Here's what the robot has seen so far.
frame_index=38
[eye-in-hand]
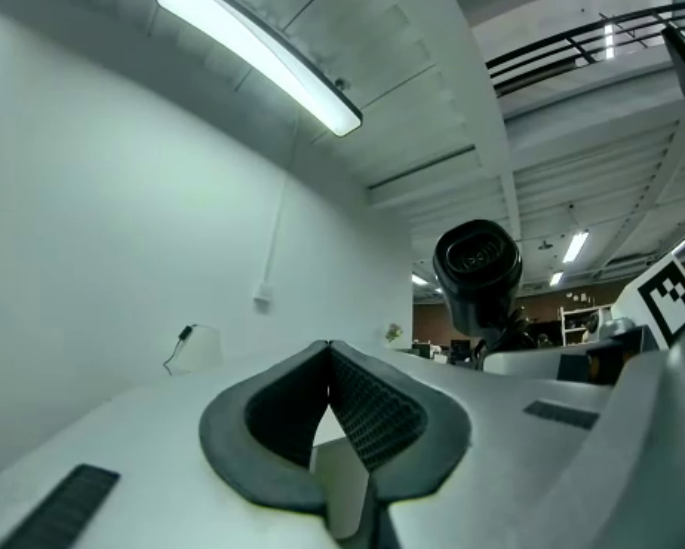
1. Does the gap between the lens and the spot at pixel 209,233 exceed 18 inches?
yes
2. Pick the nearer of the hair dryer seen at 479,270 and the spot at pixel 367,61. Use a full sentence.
Between the spot at pixel 367,61 and the hair dryer seen at 479,270, the nearer to the camera turns out to be the hair dryer seen at 479,270.
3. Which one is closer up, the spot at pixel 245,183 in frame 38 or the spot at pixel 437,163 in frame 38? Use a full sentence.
Checking the spot at pixel 245,183 in frame 38 against the spot at pixel 437,163 in frame 38, the one with less depth is the spot at pixel 245,183 in frame 38.
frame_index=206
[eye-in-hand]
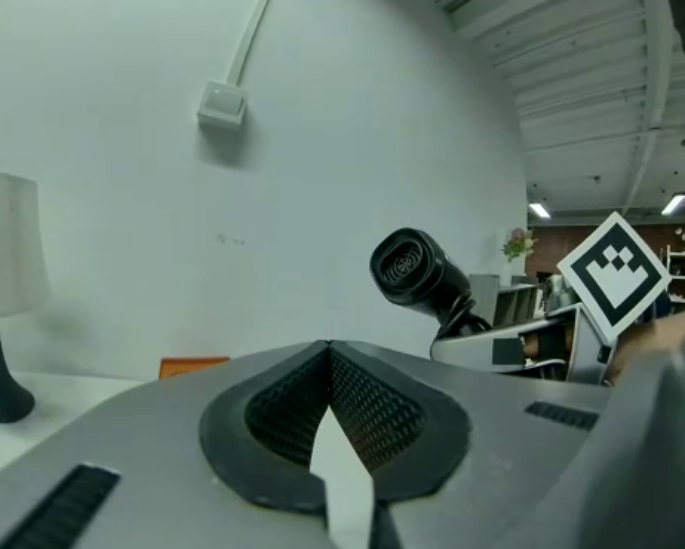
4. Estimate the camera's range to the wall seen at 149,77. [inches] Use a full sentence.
Relative to the camera, the wall seen at 149,77 sits at a depth of 9.6 inches.
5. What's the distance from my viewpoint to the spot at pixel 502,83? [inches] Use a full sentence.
Looking through the camera, the spot at pixel 502,83 is about 44.9 inches away.
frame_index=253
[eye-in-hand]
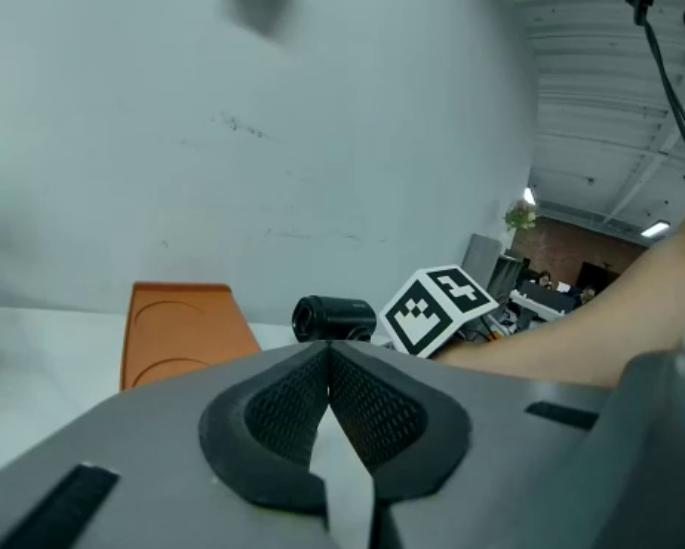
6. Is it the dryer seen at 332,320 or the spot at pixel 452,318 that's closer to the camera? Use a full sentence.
Measured from the camera, the closer of the dryer seen at 332,320 and the spot at pixel 452,318 is the spot at pixel 452,318.
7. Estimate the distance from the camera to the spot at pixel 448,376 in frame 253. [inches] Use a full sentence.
Relative to the camera, the spot at pixel 448,376 in frame 253 sits at a depth of 3.1 inches.
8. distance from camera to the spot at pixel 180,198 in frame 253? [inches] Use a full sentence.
The spot at pixel 180,198 in frame 253 sits 9.8 inches from the camera.
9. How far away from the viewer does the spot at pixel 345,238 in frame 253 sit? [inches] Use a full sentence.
From where the picture was taken, the spot at pixel 345,238 in frame 253 is about 18.0 inches away.
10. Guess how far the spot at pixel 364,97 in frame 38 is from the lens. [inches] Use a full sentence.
Judging by eye, the spot at pixel 364,97 in frame 38 is 46.2 inches from the camera.
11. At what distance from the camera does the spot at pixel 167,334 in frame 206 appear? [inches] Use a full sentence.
The scene depth at the spot at pixel 167,334 in frame 206 is 14.6 inches.
